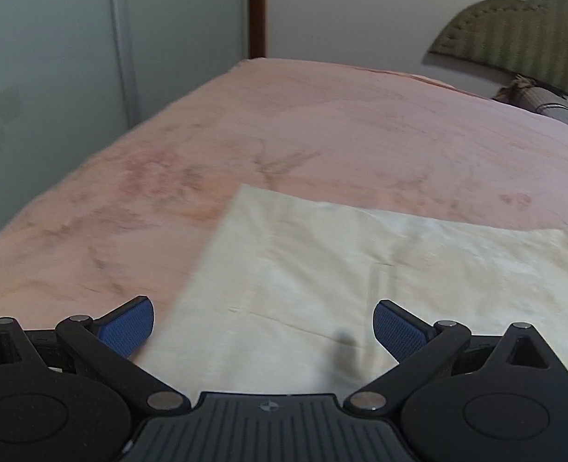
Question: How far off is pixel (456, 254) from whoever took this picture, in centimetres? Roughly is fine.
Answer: Looks like 24 centimetres.

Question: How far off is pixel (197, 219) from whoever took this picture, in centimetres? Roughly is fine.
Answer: Looks like 27 centimetres.

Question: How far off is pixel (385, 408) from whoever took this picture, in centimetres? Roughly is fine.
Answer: Looks like 6 centimetres.

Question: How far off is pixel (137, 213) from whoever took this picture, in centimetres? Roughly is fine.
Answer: Looks like 27 centimetres.

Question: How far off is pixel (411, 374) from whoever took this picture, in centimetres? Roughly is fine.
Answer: Looks like 7 centimetres.

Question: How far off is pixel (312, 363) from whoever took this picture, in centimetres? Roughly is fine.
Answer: Looks like 18 centimetres.

